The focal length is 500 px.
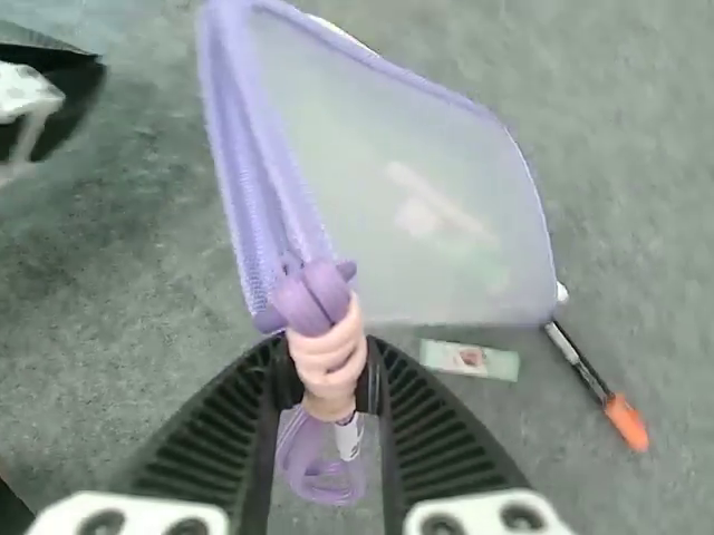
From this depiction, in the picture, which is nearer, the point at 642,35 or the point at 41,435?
the point at 41,435

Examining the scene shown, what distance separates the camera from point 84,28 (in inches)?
10.65

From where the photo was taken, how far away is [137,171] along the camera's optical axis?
27.6 cm

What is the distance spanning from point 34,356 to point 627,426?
35.0 cm

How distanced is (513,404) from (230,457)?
10.28 inches

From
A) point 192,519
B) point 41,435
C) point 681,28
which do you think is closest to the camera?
point 192,519

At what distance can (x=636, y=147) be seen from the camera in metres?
0.346

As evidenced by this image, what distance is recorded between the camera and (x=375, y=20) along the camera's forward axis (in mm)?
308

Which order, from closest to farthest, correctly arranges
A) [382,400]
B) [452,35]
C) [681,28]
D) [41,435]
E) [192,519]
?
[192,519]
[382,400]
[41,435]
[452,35]
[681,28]

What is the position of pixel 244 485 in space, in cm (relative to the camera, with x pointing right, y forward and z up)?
(-2.0, 8.3, -3.6)

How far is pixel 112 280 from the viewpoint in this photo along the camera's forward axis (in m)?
0.271

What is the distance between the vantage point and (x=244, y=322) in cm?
28.5

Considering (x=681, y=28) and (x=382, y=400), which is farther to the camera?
(x=681, y=28)

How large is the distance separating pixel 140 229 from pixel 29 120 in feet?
0.293

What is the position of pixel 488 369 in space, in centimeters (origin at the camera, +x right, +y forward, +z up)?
(7.5, 31.4, -6.3)

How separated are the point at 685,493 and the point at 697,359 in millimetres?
92

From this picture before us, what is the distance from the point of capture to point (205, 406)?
0.099m

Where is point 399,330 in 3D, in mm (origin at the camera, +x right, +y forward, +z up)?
(19, 303, -38)

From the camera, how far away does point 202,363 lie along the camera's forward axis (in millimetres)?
280

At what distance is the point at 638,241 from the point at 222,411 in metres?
0.326

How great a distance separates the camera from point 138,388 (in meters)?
0.273

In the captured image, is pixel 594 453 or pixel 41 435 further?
pixel 594 453

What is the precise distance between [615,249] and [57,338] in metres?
0.340
